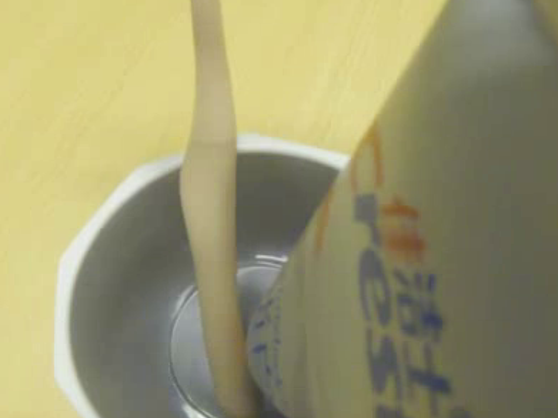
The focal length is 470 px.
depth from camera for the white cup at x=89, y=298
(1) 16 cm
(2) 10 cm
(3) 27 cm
(2) 10 cm
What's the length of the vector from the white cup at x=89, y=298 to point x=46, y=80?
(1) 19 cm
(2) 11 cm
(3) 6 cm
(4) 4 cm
(1) 19 cm
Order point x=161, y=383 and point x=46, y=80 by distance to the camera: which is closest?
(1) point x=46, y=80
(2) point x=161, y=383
(2) point x=161, y=383
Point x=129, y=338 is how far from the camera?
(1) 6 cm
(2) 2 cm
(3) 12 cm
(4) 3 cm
(3) 12 cm
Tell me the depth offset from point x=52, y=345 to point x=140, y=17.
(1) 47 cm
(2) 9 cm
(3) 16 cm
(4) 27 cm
(2) 9 cm
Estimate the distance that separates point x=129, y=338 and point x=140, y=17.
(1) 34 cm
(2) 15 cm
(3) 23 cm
(3) 23 cm
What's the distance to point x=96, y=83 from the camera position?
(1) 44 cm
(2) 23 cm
(2) 23 cm
